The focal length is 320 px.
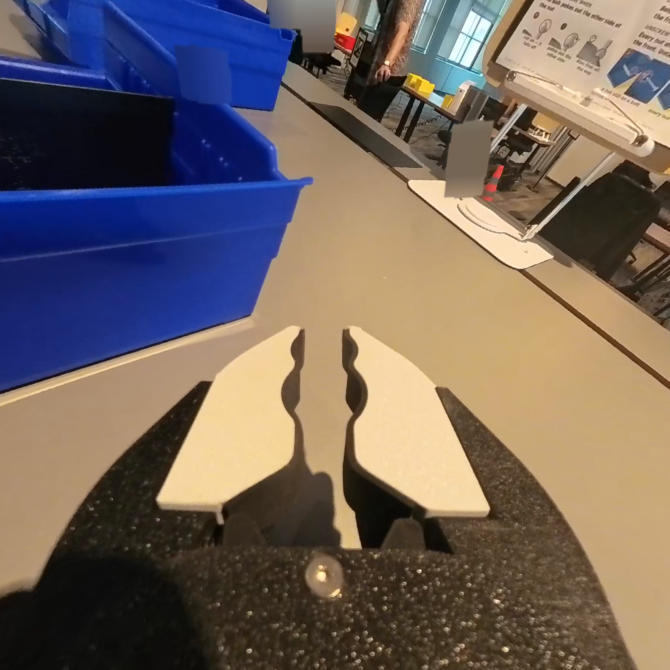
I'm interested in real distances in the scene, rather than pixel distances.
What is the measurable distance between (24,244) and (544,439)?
0.321m

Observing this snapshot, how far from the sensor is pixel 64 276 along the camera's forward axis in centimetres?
12.0

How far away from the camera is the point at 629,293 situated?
3354 millimetres

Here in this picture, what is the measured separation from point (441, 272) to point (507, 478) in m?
0.335

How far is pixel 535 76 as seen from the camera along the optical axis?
1.557ft

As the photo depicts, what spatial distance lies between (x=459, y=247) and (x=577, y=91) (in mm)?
253

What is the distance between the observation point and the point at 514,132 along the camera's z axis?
5.028 meters

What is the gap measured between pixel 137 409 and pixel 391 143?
2.255ft

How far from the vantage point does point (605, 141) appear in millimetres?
438

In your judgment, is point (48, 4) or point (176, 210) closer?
point (176, 210)

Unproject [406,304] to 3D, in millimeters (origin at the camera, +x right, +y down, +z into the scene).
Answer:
(66, -27, 309)

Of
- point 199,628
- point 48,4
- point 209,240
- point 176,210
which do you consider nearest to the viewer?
point 199,628

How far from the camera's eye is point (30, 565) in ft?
0.362

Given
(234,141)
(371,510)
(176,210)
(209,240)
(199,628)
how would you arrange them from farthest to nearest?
1. (234,141)
2. (209,240)
3. (176,210)
4. (371,510)
5. (199,628)

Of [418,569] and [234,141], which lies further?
[234,141]

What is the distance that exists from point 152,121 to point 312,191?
0.673ft

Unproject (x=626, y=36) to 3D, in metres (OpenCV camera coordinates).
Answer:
(0.345, -0.353, 0.417)

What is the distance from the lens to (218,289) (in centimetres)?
18.5

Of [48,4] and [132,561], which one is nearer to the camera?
[132,561]

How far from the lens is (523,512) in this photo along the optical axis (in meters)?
0.061

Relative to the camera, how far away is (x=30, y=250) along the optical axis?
10.7 cm

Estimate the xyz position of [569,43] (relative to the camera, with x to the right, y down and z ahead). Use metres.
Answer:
(0.301, -0.375, 0.450)

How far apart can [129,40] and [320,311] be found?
0.246 metres
